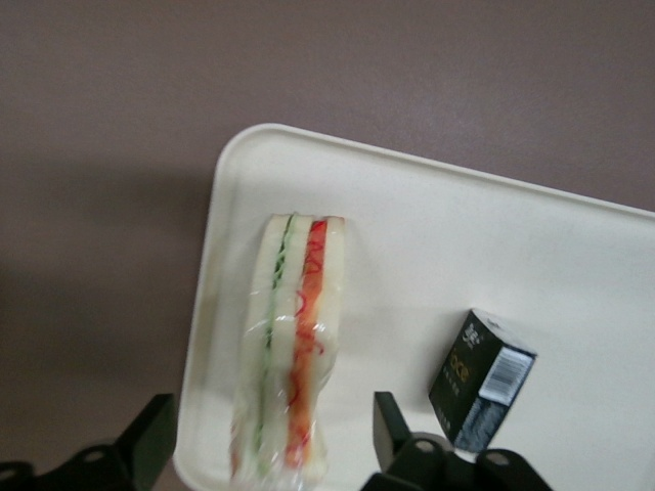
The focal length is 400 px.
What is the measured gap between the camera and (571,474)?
12.07 inches

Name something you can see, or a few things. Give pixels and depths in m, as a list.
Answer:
- sandwich (292,339): 0.200 m
- cream tray (461,247): 0.267 m

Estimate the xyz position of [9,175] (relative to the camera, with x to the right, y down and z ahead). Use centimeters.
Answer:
(-20.4, -4.8, 25.1)

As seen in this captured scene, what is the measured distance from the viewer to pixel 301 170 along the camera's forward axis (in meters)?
0.253

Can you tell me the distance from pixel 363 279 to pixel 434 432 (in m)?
0.131

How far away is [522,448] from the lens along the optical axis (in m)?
0.301

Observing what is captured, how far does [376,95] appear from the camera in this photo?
24.6cm

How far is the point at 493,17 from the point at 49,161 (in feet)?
0.949

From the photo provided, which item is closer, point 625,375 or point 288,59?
point 288,59

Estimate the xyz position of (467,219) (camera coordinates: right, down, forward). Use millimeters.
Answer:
(91, -21, 263)

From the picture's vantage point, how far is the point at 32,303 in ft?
0.881

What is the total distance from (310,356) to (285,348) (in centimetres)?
1.4

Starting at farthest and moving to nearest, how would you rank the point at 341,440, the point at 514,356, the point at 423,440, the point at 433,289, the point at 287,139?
the point at 341,440
the point at 433,289
the point at 287,139
the point at 514,356
the point at 423,440

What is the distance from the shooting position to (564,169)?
25.8 centimetres

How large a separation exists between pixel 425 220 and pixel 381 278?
0.049m

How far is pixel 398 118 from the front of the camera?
0.817ft

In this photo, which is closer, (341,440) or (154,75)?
(154,75)

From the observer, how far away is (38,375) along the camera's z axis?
0.918ft
